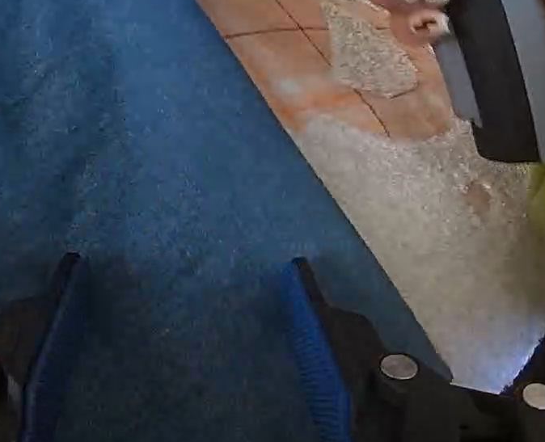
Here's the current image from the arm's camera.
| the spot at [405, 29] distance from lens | 4.6 inches |
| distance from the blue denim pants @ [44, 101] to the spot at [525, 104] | 5.0 inches |
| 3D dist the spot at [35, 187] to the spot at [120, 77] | 1.7 inches |
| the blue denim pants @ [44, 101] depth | 4.8 inches |
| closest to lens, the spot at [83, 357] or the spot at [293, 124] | the spot at [83, 357] |
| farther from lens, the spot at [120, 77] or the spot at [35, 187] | the spot at [120, 77] |
